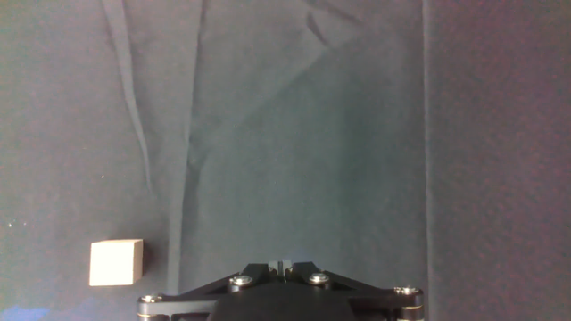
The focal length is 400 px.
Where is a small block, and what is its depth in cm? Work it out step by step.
Pixel: (116, 267)
Opposite edges: (115, 240), (115, 284)
Apparent span = 284 - 240 = 44 px
Physical span: about 3.1 cm
Depth = focal length * physical span / apparent span = 400 * 3.1 / 44 = 28.2 cm
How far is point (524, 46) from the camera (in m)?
0.38
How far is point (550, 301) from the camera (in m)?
0.35
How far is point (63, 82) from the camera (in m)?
0.33
